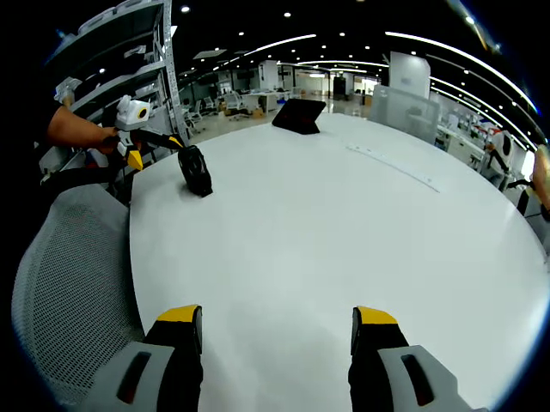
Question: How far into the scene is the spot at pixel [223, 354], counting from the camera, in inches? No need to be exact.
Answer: About 5 inches

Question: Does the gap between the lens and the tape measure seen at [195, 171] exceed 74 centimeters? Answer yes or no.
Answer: No

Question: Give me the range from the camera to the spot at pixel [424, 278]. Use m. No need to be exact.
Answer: About 0.17 meters

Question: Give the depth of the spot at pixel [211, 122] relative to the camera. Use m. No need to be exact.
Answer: About 3.89 meters

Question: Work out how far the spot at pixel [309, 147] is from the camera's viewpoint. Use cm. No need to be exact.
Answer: About 47 centimeters

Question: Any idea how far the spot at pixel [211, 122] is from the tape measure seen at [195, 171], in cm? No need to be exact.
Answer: About 452 centimeters

